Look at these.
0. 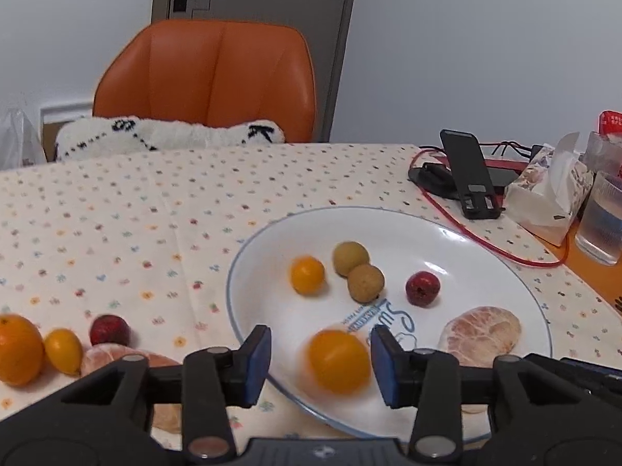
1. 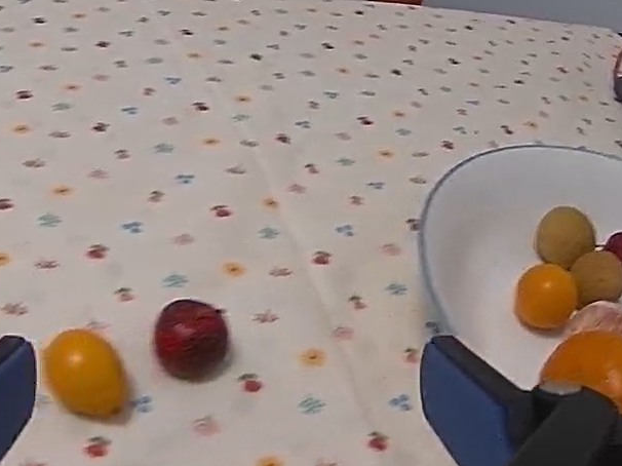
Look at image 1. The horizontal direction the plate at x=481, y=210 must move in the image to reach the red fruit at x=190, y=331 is left.
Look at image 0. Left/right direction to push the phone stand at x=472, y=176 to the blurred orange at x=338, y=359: left.
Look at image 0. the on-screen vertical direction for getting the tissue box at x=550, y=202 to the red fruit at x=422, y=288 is down
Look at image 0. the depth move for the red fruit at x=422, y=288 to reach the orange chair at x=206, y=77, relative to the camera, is farther
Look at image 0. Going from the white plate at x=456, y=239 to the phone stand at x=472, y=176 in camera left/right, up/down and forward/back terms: 0.07m right, 0.08m up and 0.14m forward.
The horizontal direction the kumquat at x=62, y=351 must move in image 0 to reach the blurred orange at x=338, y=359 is right.
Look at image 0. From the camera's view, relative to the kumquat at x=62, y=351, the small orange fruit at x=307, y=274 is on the right.
